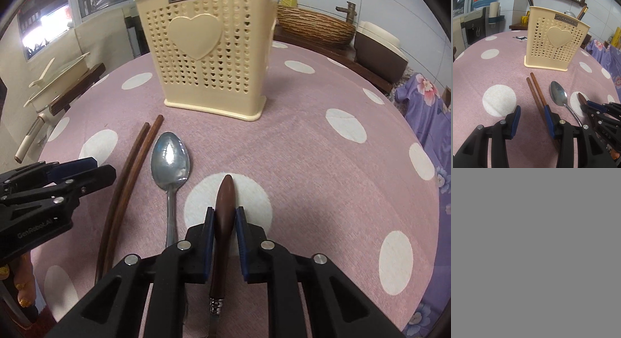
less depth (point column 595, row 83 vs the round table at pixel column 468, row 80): The round table at pixel column 468, row 80
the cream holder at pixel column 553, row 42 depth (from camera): 15.6 cm
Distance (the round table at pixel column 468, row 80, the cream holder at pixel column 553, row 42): 22.7 cm
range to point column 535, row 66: 21.1 cm
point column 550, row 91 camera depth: 17.2 cm
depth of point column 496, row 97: 13.7 cm
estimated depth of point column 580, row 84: 21.1 cm
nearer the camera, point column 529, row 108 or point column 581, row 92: Point column 529, row 108
